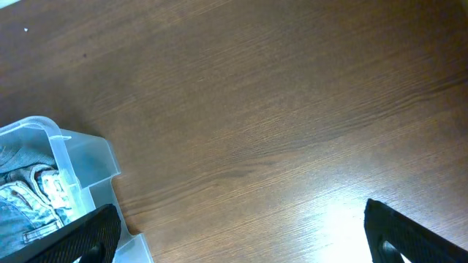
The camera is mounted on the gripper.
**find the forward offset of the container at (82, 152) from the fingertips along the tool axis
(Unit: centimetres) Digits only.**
18.5

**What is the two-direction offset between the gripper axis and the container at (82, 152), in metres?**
0.190 left and 0.077 down

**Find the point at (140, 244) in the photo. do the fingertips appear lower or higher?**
higher

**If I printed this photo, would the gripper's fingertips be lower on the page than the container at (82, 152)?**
yes

